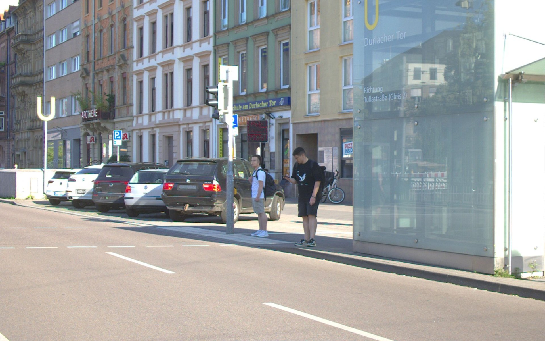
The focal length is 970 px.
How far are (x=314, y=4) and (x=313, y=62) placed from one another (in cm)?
249

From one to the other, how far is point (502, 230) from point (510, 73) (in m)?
1.99

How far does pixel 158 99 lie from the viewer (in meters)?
61.1

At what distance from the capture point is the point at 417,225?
14.1m

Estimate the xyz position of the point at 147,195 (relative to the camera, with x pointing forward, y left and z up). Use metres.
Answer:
(28.00, 3.56, -0.83)

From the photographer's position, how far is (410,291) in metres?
11.7

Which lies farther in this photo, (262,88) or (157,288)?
(262,88)

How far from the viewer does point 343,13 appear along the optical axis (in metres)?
39.3

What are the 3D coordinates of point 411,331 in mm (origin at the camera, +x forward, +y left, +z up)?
(8870, -1280, -1489)

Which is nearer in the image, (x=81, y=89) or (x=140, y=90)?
(x=140, y=90)

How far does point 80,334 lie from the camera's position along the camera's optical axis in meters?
8.39

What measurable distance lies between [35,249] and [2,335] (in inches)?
314

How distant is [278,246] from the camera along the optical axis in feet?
56.6

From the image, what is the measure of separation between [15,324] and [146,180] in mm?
19793

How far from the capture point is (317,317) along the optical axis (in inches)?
381

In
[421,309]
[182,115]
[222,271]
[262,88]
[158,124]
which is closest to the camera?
[421,309]

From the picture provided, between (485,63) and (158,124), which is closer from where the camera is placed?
(485,63)

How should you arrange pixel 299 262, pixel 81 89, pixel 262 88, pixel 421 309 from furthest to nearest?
pixel 81 89
pixel 262 88
pixel 299 262
pixel 421 309

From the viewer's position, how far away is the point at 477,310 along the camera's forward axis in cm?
1034

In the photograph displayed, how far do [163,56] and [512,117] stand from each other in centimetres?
4881

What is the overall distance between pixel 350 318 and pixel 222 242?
29.9 feet

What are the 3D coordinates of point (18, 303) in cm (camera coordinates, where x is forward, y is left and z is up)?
(1008, 261, -140)

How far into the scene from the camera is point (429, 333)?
883cm
